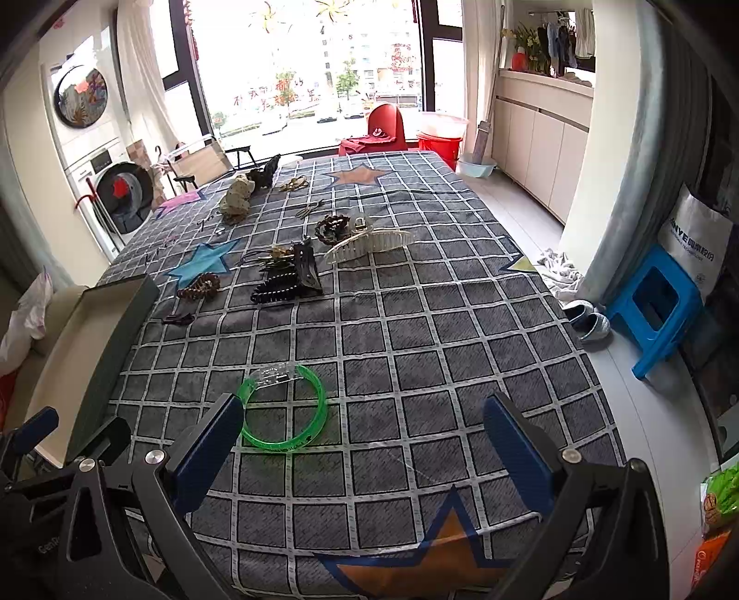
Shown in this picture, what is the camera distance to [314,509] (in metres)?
0.158

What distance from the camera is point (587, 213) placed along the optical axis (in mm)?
885

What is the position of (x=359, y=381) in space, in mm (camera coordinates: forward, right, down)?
(225, -2, 53)

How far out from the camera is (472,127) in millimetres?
1649

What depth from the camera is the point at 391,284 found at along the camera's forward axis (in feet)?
0.980

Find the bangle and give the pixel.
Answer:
[283, 406]

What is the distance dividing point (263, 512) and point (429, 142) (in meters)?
2.031

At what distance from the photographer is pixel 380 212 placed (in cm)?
40.6

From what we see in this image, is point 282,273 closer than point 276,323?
No

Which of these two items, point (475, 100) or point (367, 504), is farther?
point (475, 100)

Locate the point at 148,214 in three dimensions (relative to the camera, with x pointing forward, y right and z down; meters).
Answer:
(1.460, -1.474, -0.695)

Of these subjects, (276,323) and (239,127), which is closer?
(276,323)

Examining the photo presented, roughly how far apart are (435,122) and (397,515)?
2.089 metres

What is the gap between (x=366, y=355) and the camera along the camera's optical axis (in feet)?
0.791

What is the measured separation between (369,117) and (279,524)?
2.110 m

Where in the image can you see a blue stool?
(656, 305)

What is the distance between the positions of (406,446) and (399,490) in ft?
0.109

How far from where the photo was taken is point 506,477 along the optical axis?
15.8 cm

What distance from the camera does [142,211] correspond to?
1.402 m
